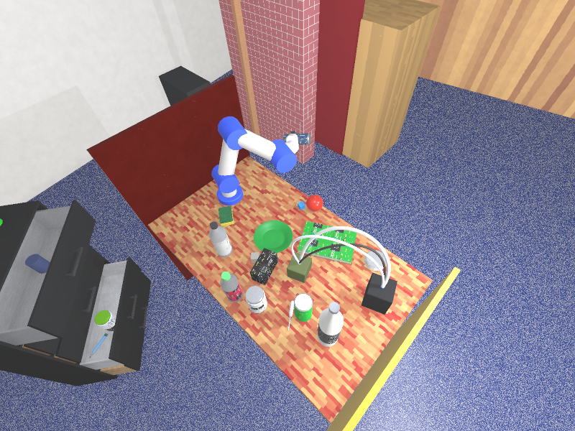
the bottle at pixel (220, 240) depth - 1.17m
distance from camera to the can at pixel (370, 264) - 1.19m
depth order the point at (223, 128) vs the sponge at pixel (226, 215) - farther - The sponge at pixel (226, 215)
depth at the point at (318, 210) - 1.39m
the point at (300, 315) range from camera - 1.04m
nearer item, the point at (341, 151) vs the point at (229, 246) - The point at (229, 246)
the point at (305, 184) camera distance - 2.36m
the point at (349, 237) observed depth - 1.29m
